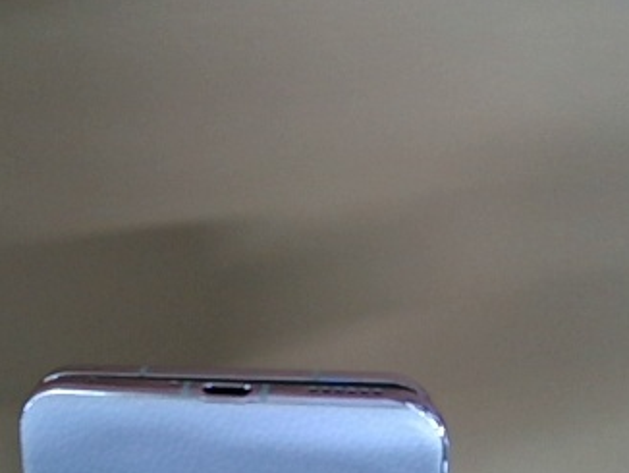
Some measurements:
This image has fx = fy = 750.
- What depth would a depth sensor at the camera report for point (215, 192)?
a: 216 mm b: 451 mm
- a
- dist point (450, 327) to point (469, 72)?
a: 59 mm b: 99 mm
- b
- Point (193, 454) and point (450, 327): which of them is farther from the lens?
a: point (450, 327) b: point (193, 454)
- a
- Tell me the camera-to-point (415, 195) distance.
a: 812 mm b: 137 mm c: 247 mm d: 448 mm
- c
